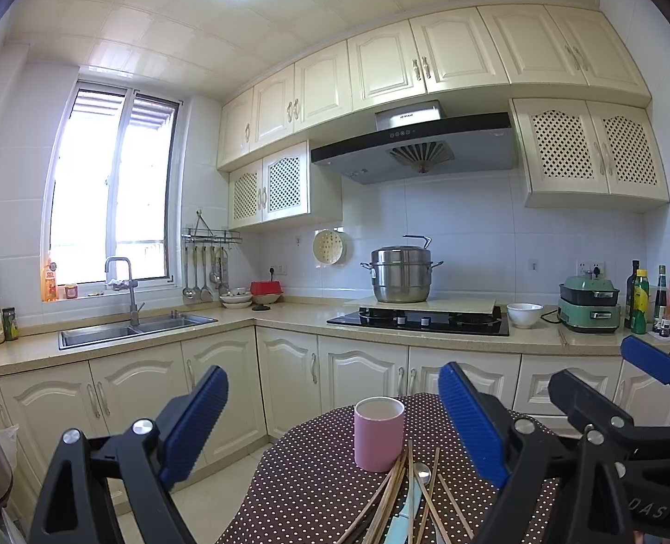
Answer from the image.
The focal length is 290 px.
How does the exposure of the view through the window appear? Overexposed and very bright
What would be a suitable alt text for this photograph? Two black gripper arms with blue pads face a pink cup and wooden sticks on a polka-dot surface in a cream-coloured kitchen.
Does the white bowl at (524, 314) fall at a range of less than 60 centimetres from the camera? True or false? false
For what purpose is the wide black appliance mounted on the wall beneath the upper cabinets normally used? It is normally used to extract smoke, steam and cooking odours from the kitchen.
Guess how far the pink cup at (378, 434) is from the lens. ~36.2 centimetres
